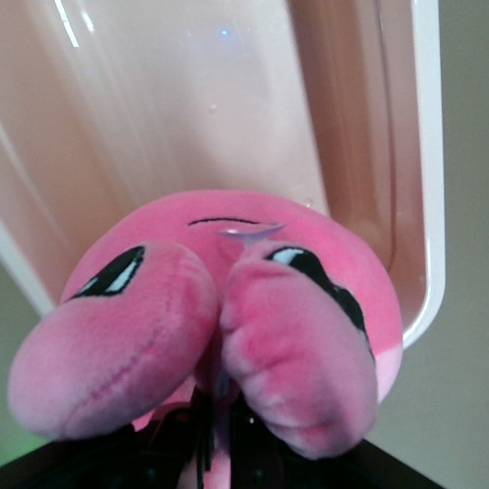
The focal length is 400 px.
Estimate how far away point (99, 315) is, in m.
0.095
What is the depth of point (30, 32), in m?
0.273
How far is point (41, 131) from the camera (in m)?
0.285
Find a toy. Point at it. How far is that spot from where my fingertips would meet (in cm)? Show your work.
Where the fingertips would meet: at (230, 389), depth ≈ 16.4 cm
Toy: at (209, 289), depth ≈ 11.1 cm
Forward = object depth - fingertip depth = 11.1 - 16.4 = -5.3 cm
Right of the fingertips ≈ -0.2 cm
Down from the fingertips ≈ -4.7 cm
Total distance = √(forward² + right² + down²) = √((-5.3)² + (-0.2)² + (-4.7)²) = 7.1 cm
